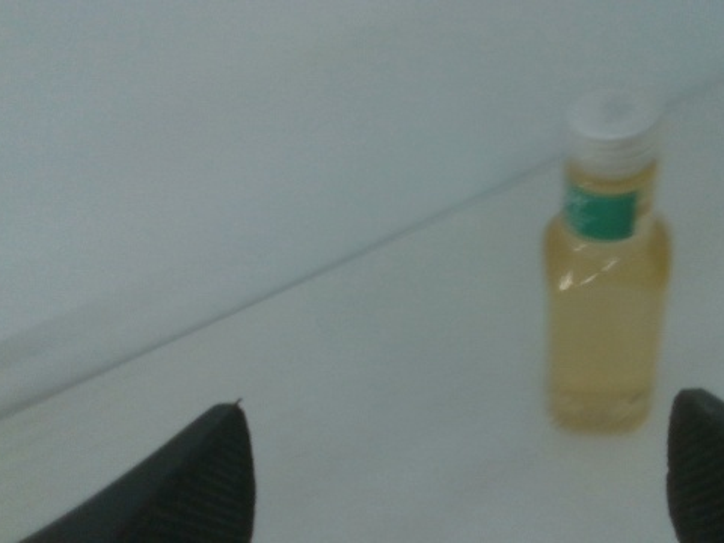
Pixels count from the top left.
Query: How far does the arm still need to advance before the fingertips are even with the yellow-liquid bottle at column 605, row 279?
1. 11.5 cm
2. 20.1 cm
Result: 2.
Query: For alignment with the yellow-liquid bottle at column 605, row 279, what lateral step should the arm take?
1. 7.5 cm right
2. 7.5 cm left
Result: 1.
